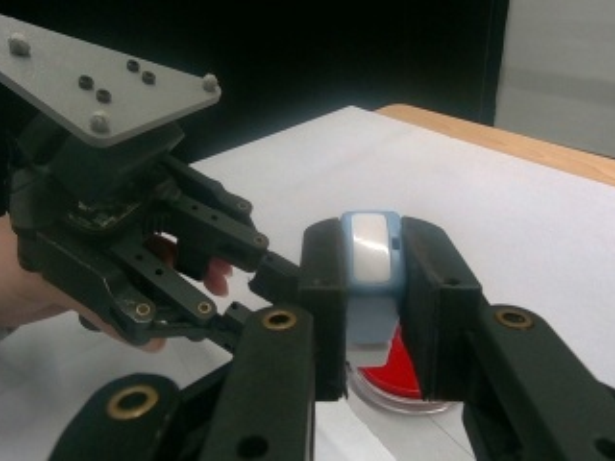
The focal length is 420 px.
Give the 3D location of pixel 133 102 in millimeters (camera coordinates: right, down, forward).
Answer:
(-57, -42, 141)

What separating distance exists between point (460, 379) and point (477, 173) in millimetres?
392

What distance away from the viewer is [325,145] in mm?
537

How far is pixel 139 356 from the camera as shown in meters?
0.289

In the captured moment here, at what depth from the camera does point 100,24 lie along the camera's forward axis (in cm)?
62.3

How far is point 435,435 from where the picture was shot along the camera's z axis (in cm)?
21.1

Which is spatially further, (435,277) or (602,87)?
(602,87)

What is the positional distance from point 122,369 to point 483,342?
10.72 inches

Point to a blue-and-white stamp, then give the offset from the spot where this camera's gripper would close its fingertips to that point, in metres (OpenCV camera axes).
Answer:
(369, 250), offset (-0.002, -0.002, -0.021)

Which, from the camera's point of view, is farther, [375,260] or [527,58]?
[527,58]

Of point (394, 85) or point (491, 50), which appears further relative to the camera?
point (491, 50)

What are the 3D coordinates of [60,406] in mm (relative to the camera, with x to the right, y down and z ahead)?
(-151, 108, 265)

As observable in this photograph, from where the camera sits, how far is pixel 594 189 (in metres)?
0.370

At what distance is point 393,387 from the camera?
22.4 centimetres

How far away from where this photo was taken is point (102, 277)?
0.152 meters

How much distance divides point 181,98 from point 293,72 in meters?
0.784

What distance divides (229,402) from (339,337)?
26mm

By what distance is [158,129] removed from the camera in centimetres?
16.0
